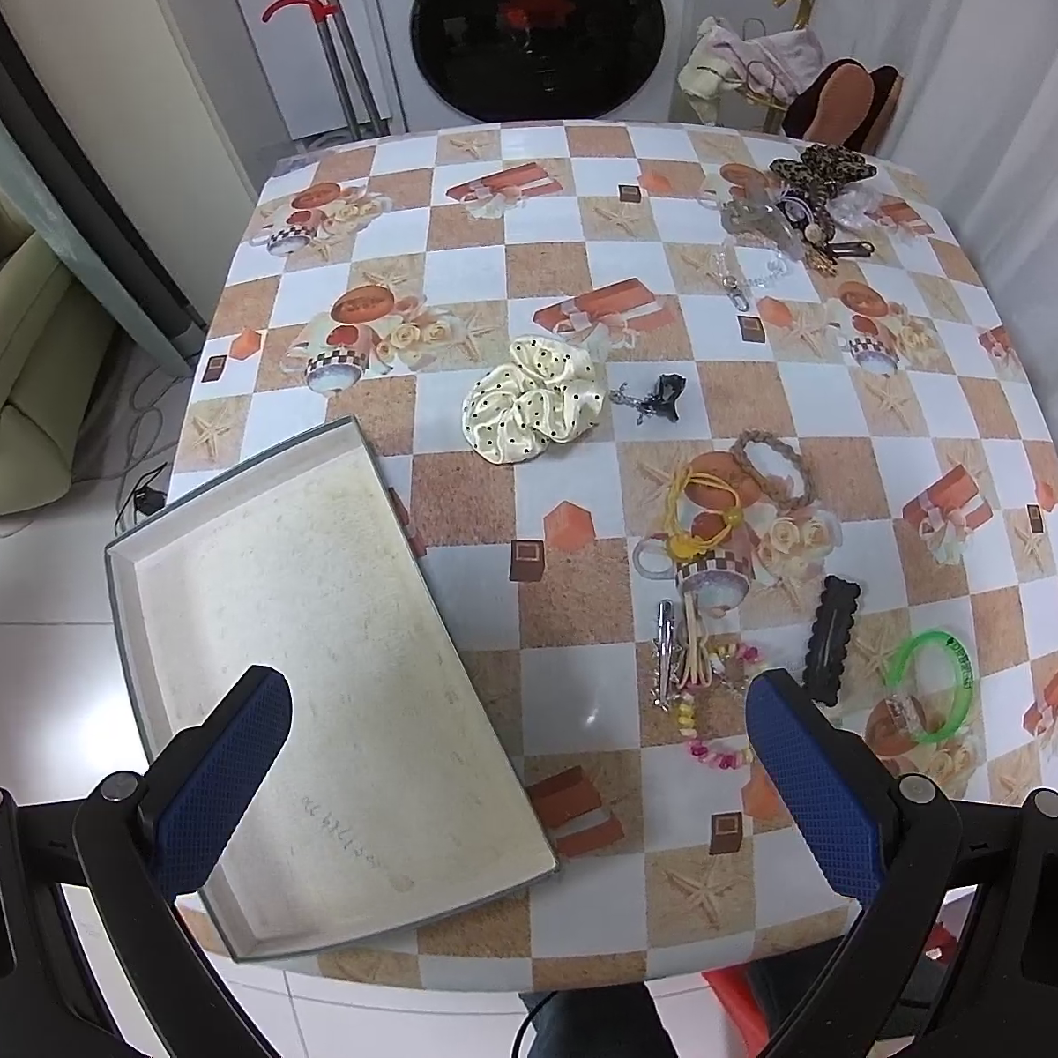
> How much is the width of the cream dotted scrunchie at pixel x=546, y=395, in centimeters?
I'd estimate 9.2 cm.
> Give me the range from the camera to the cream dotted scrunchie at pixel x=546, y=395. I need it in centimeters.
I'd estimate 33.6 cm.
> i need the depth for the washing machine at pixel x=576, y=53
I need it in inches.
I'd estimate 30.6 in.
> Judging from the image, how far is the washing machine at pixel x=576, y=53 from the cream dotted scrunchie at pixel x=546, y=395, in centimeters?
Best guess: 94.4 cm.
